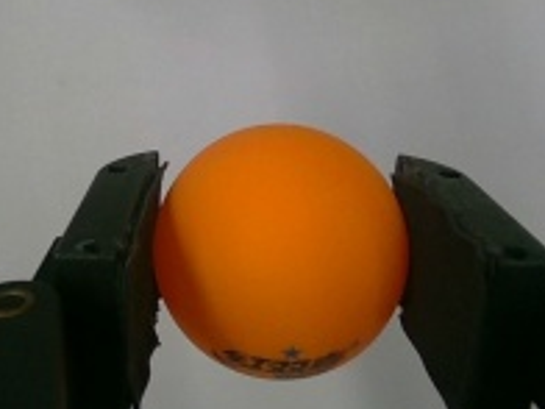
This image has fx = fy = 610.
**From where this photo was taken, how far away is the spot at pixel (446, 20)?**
268 millimetres

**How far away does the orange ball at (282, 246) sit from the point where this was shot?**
70 millimetres

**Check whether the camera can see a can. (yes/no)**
no

